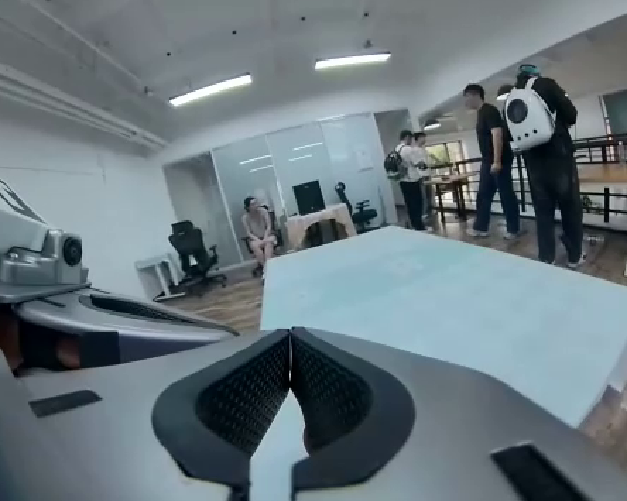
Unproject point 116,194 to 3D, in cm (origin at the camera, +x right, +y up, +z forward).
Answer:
(-279.1, 73.1, 226.6)

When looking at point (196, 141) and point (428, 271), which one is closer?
point (428, 271)

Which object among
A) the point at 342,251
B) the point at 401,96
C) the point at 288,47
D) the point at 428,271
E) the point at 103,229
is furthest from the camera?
the point at 401,96

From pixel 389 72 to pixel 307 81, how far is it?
1662 mm

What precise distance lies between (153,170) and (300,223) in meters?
2.963

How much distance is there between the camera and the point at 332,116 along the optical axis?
3.372 m

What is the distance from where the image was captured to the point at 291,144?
3.429 meters

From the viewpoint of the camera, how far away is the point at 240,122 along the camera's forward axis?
3.191 m

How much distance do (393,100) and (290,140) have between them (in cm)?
220.1

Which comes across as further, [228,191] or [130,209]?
[228,191]

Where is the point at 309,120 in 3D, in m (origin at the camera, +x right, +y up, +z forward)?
(-0.038, 2.277, 3.347)

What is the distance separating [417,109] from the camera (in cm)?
354.1

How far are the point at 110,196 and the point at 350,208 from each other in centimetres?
376.7

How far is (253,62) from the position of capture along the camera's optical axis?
2583mm

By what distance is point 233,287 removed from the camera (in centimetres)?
291.8

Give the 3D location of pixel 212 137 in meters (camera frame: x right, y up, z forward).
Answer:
(-1.773, 1.967, 3.197)

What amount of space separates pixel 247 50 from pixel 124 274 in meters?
3.725

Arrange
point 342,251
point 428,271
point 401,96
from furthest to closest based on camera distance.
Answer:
1. point 401,96
2. point 342,251
3. point 428,271

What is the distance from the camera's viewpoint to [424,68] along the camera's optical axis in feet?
9.173

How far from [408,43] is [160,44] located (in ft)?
13.446

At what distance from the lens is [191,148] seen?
3195 mm

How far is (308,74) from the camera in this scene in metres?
3.064

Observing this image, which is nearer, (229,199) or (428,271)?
(428,271)
